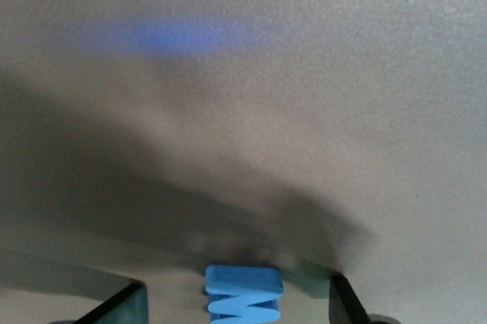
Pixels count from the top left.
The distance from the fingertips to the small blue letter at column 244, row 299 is 3.8 cm.
